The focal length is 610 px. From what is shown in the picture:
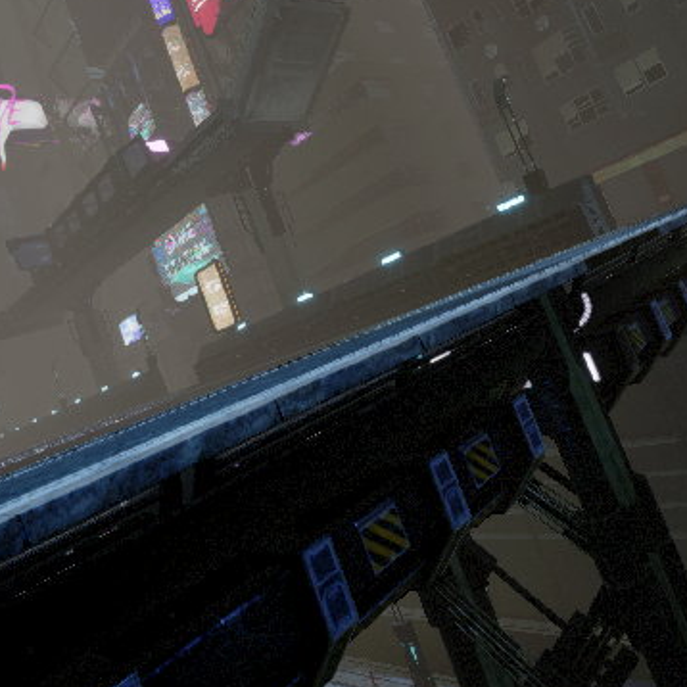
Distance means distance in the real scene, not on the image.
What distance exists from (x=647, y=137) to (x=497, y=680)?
25356 millimetres

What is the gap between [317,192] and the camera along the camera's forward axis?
3960 cm

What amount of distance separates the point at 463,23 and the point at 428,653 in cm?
2772

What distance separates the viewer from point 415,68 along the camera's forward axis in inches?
1586

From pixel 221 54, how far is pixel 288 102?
3022 cm

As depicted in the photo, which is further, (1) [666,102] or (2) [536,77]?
(2) [536,77]

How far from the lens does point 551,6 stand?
27.8 m

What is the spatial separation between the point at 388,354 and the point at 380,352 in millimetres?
64

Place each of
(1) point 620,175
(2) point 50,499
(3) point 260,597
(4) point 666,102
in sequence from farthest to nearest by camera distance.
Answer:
(1) point 620,175
(4) point 666,102
(3) point 260,597
(2) point 50,499

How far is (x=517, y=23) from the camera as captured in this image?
29.0 metres

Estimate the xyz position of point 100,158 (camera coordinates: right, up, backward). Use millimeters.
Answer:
(-27980, 21379, -66441)

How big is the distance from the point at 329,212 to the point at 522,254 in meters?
22.3

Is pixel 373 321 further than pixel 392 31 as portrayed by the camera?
No

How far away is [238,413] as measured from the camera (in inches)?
119

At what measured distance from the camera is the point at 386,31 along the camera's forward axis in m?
42.8

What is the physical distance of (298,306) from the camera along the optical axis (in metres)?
29.4

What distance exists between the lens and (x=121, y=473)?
249 centimetres

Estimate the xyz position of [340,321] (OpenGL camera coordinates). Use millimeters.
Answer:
(-210, 1114, -27118)

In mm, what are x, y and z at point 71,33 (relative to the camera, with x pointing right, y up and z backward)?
(-30491, 34769, -62764)

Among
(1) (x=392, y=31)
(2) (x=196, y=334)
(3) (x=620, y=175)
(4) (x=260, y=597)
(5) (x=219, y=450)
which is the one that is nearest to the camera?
(5) (x=219, y=450)

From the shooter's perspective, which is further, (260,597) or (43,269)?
(43,269)

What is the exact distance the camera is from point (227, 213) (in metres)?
48.0

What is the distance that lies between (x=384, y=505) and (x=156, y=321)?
65253 mm
